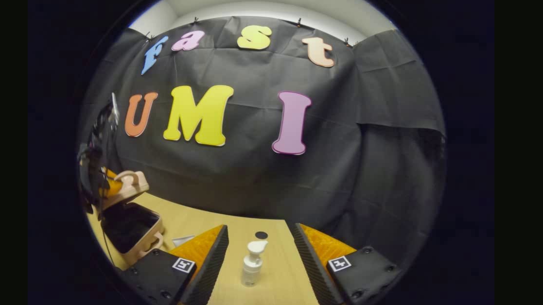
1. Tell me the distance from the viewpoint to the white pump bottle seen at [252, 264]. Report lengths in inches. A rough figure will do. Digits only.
10
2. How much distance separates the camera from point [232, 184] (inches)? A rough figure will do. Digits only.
28
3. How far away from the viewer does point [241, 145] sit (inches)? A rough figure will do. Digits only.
28
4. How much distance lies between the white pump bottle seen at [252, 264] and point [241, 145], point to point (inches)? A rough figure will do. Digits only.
21
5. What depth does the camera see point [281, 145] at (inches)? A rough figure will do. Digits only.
29
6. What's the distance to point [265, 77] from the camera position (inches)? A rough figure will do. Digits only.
27
